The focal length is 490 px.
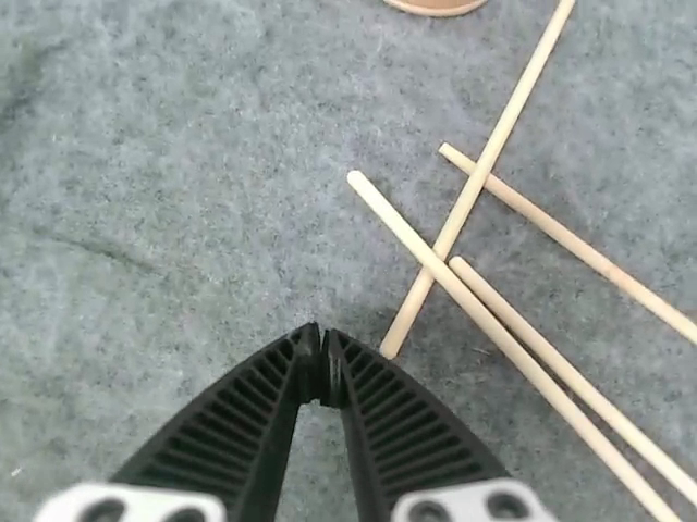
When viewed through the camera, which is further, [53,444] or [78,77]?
[78,77]

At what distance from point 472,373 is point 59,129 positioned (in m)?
0.16

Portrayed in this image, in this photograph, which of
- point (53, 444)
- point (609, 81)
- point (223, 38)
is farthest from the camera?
point (609, 81)

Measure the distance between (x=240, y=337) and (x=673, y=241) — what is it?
0.17 metres

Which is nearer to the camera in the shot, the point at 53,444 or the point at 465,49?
the point at 53,444

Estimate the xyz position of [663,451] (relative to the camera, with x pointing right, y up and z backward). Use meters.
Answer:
(0.104, -0.065, -0.168)

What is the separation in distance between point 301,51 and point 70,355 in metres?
0.13

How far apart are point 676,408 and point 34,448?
207mm

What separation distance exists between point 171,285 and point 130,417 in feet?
0.14

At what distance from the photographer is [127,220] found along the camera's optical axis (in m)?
0.16

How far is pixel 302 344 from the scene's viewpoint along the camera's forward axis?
0.398 feet

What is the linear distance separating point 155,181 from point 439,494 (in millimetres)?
139

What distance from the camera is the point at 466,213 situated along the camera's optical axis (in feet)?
0.58

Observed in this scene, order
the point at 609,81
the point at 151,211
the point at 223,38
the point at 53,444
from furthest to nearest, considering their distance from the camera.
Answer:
1. the point at 609,81
2. the point at 223,38
3. the point at 151,211
4. the point at 53,444

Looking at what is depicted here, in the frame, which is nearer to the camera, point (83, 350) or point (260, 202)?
point (83, 350)

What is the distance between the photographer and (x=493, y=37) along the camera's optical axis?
0.20 meters

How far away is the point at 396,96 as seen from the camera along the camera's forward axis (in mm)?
191

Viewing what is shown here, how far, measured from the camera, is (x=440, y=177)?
185 mm

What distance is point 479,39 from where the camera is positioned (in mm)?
204

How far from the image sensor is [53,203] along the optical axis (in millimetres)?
161

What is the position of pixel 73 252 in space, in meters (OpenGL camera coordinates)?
(-0.091, 0.003, -0.157)

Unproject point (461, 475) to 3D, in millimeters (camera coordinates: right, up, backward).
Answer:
(17, -36, -82)

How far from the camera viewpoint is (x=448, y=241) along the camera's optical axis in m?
0.17
